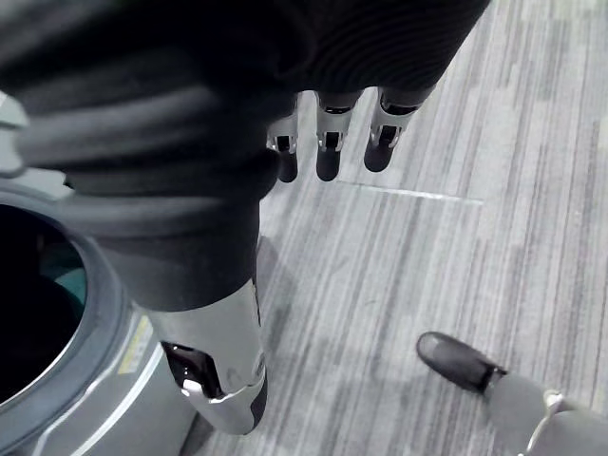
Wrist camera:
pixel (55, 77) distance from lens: 4.4 centimetres
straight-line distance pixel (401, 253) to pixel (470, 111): 35.9 centimetres
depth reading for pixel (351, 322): 56.5 centimetres
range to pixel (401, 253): 58.0 centimetres
